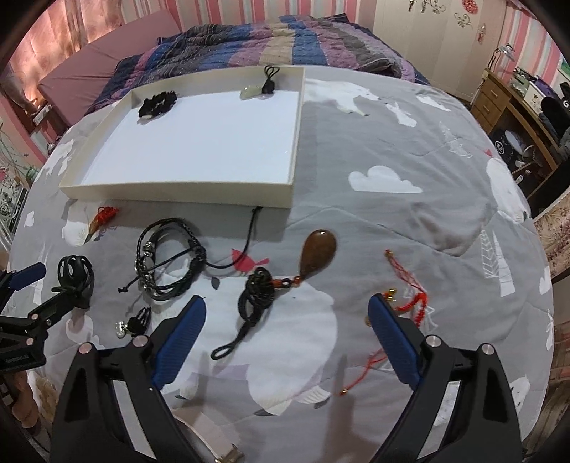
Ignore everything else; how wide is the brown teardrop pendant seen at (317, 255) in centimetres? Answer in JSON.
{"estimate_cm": 2.5}
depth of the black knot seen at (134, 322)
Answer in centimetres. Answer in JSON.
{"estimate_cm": 13.3}
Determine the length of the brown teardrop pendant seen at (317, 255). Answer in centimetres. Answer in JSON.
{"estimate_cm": 3.7}
